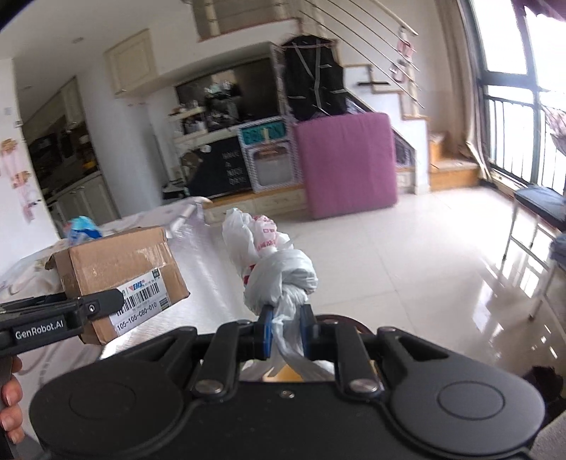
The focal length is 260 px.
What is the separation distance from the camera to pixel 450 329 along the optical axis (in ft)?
3.220

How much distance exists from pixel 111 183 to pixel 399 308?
2.634 meters

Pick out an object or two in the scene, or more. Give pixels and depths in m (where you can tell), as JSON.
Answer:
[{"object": "tied white plastic bag", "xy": [279, 272], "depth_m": 0.133}, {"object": "pink mattress", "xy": [346, 162], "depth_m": 1.845}, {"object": "shiny tiled floor", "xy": [425, 266], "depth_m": 1.370}, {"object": "low bench", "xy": [541, 205]}]

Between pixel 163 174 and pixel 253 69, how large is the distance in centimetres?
139.0

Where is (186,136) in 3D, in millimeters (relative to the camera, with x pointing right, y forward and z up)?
(-896, 2030, 947)

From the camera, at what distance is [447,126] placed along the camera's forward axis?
2.194 metres

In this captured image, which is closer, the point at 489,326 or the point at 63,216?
the point at 489,326

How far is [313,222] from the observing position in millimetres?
2065

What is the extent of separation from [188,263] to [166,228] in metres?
0.095

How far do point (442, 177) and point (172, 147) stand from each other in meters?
2.641

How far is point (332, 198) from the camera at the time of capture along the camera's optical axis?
1973 millimetres

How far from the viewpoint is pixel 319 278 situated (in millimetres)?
1490

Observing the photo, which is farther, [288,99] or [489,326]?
[288,99]

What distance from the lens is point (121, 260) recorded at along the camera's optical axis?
0.200m

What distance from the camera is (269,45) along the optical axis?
165.2 cm

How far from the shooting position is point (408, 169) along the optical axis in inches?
81.33

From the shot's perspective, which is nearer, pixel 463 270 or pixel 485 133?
pixel 463 270

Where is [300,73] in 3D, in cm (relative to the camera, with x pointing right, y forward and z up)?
(7.9, 164.2, 126.6)
